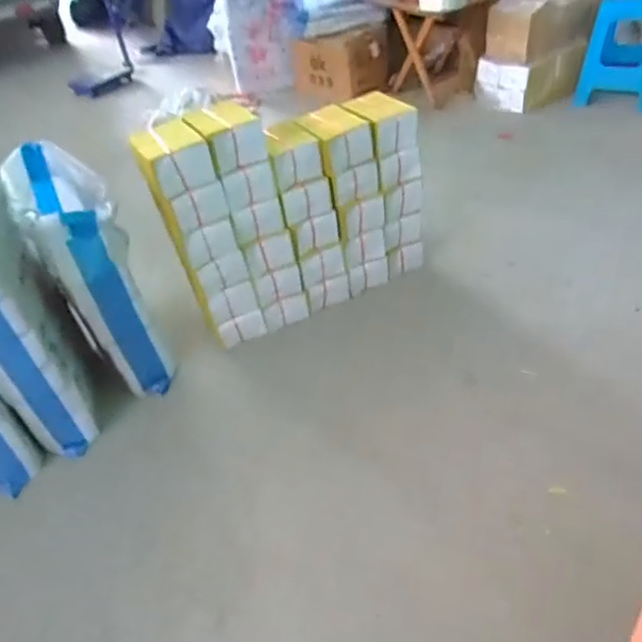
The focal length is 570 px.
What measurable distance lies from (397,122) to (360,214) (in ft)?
0.946

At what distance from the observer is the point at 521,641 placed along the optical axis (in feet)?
3.773

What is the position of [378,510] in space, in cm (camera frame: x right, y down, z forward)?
(13.9, 45.5, 136.9)

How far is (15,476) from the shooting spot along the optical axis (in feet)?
4.889

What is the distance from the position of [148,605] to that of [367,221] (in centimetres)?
120.8

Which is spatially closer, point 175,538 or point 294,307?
point 175,538

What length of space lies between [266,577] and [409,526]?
350mm

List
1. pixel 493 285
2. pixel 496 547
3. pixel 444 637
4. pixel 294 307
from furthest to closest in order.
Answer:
pixel 493 285 > pixel 294 307 > pixel 496 547 > pixel 444 637

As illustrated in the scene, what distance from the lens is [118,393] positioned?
1689mm

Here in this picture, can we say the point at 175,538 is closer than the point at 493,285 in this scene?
Yes

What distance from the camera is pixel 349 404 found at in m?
1.915

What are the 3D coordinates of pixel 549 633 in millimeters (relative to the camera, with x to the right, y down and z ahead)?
(461, 631, 1153)

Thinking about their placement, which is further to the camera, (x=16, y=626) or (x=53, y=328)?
(x=53, y=328)

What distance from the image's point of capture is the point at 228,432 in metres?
1.473

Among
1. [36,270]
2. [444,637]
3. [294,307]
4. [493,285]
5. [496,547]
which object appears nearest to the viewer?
[444,637]

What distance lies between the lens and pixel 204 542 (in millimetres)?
1302

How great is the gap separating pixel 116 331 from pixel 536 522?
116.9 cm

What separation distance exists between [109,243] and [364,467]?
0.854 meters

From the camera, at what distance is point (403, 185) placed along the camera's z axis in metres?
1.805

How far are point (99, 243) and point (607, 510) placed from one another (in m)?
1.350

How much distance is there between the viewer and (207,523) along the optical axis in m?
1.332

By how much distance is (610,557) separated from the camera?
1.230 m

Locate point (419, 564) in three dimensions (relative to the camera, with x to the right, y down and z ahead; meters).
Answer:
(0.223, 0.550, 1.287)
